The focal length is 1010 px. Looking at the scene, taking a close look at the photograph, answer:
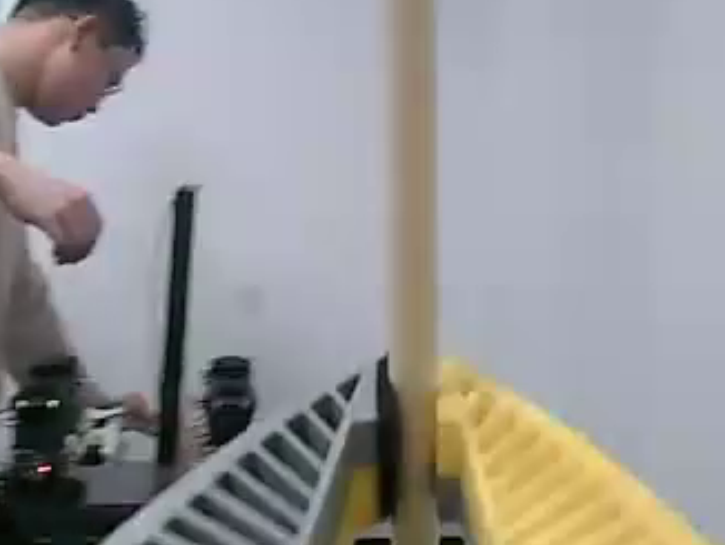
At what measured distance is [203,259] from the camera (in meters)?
1.69

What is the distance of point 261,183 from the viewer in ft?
5.53

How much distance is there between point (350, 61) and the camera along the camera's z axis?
1.68 meters

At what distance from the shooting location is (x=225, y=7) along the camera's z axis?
1701mm

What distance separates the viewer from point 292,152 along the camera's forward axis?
1682mm

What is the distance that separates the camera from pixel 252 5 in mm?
1698

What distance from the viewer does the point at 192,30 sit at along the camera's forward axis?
1.70m

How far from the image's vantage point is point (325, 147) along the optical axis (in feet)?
5.49

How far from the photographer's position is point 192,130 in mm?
1693
